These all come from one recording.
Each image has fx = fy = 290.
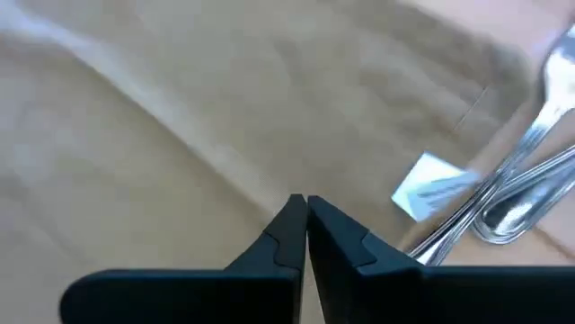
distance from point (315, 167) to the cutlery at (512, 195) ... 8.8 centimeters
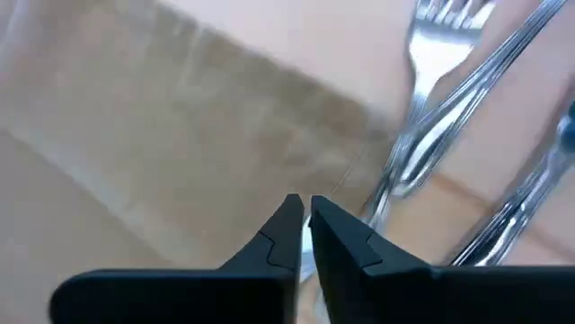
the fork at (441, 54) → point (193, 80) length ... 11.9 centimeters
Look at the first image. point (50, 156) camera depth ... 20.1 centimeters
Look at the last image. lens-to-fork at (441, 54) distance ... 12.5 centimeters
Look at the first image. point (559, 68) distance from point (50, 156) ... 29.0 centimeters
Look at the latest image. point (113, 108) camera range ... 16.6 centimeters
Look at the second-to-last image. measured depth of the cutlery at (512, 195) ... 12.6 centimeters
